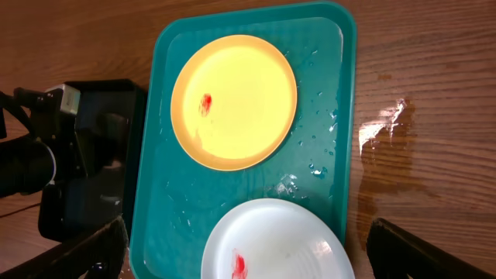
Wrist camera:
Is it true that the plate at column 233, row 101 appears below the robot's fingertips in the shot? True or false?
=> false
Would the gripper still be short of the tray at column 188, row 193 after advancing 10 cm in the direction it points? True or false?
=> true
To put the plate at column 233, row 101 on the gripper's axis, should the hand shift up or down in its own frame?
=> down
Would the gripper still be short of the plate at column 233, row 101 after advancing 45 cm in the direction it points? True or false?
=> false
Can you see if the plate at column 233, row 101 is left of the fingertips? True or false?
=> true
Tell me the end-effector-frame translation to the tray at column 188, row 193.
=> 8.6 cm left, 15.6 cm down, 23.1 cm forward
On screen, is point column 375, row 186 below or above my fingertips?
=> above
